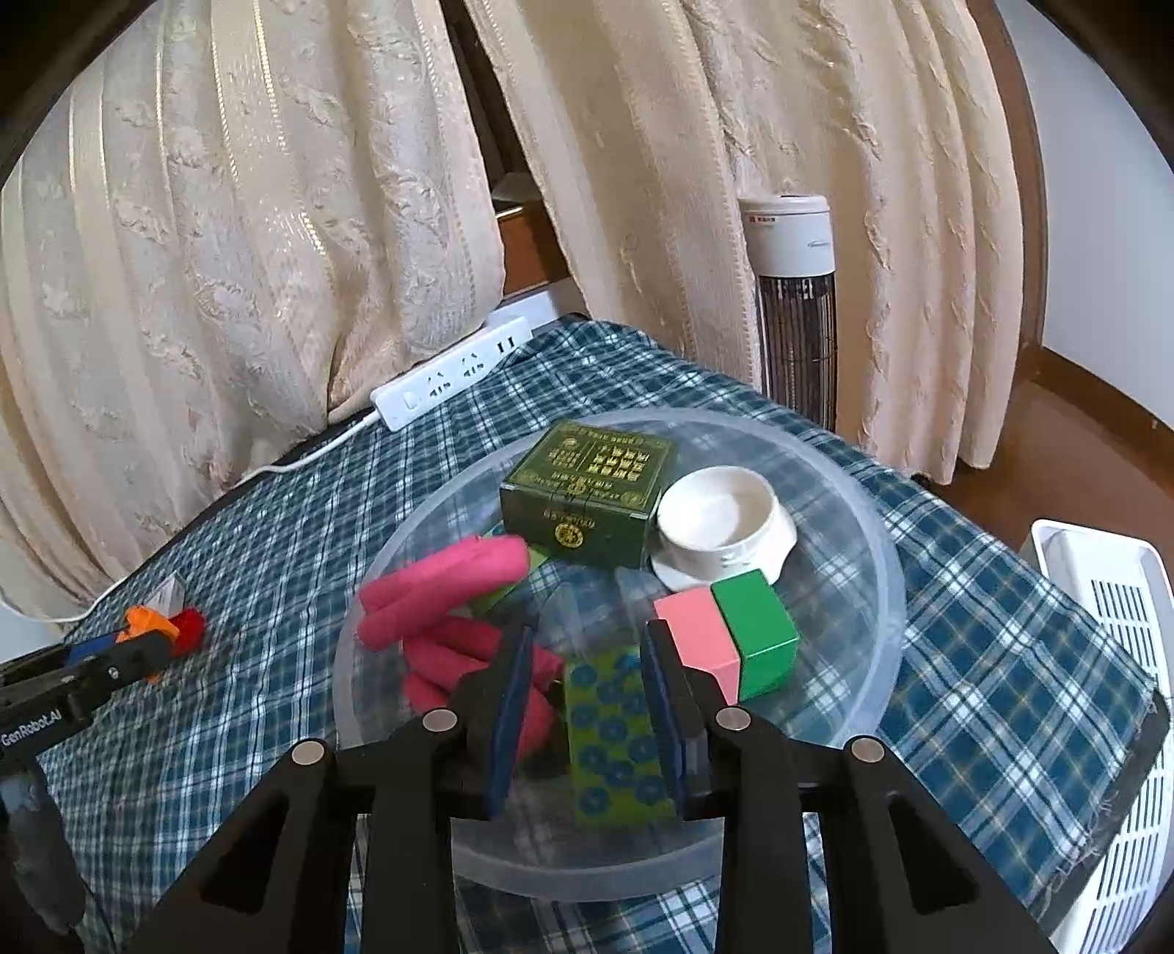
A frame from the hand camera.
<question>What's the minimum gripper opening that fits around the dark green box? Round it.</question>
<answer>Approximately 7 cm.</answer>
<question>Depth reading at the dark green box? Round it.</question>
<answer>Approximately 19 cm.</answer>
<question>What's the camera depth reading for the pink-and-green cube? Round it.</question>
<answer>Approximately 13 cm.</answer>
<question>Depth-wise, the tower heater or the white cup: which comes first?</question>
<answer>The white cup.</answer>
